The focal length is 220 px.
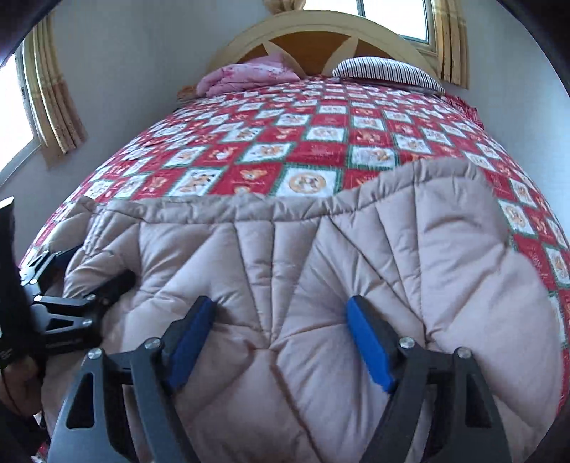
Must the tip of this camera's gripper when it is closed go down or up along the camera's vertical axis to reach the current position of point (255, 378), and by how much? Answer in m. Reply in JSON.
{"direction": "down", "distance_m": 0.025}

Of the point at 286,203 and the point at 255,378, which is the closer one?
the point at 255,378

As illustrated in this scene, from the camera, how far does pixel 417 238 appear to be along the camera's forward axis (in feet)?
0.317

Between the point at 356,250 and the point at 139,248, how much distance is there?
14.4 centimetres

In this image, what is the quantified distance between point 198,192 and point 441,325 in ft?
0.949

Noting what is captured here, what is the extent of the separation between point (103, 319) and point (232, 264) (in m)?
0.099

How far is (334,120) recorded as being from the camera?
0.395 m

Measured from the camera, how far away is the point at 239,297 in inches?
4.12

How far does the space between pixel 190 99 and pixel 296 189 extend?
142.7 centimetres

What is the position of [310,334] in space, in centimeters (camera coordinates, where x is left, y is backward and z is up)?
(-1.5, -9.3, -4.2)

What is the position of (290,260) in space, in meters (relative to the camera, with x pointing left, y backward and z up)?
(-0.006, -0.112, -0.009)

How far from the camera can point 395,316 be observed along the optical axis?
0.087 metres

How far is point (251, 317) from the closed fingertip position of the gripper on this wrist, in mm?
33

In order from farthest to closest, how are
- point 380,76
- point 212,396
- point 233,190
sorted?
point 380,76, point 233,190, point 212,396

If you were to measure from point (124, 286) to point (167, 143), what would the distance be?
51.0 cm

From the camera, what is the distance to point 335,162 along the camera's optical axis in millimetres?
275

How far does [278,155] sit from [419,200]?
245mm

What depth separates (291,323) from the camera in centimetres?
9.7

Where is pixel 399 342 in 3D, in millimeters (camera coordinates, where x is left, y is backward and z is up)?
(-43, -63, -36)

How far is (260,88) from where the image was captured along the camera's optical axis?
83.0 centimetres

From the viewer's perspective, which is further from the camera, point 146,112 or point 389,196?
point 146,112

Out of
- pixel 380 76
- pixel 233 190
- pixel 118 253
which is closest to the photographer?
pixel 118 253

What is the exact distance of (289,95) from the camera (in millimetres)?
631

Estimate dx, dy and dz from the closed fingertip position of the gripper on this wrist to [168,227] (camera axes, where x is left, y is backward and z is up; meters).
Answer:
(0.078, -0.009, 0.048)

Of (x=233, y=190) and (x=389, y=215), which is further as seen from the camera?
(x=233, y=190)

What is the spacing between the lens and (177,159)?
36.3 cm

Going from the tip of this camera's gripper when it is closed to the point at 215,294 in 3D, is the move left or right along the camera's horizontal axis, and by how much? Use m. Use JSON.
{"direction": "left", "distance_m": 0.034}
